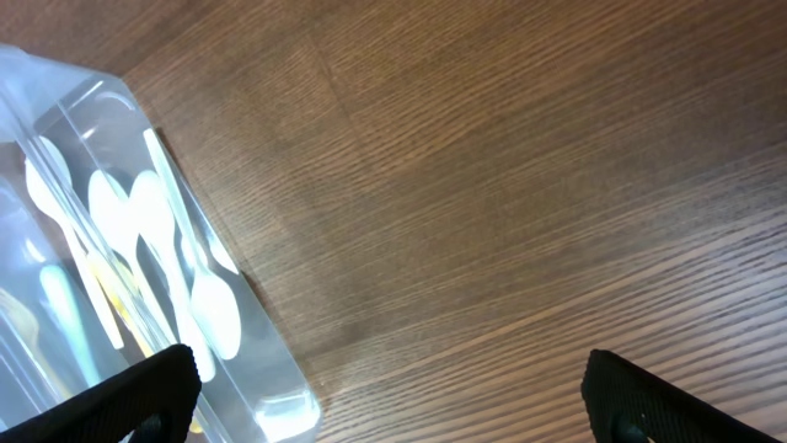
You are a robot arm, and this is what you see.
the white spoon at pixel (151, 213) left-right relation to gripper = Left.
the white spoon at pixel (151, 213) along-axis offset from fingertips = 0.187 m.
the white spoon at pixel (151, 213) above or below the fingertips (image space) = Above.
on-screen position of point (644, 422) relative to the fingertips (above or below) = Below.
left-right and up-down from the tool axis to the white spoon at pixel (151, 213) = Left: 0.172 m / down: 0.042 m.
